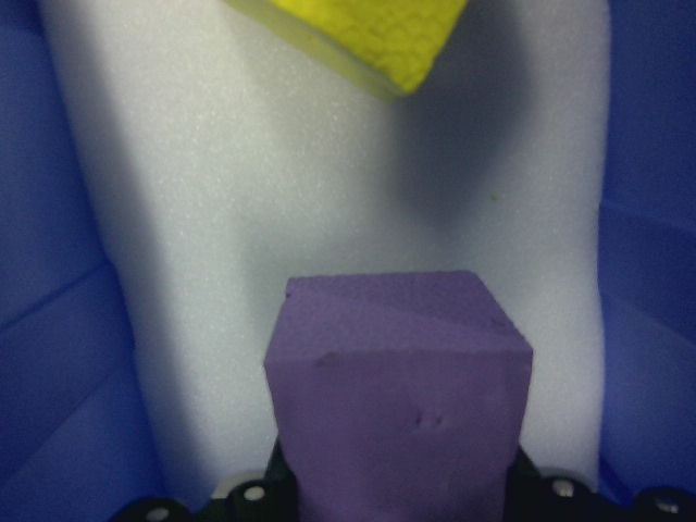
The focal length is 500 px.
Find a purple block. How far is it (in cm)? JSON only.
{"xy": [398, 382], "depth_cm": 11.2}
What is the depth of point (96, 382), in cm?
15.4
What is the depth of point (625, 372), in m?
0.17
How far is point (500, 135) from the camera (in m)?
0.16
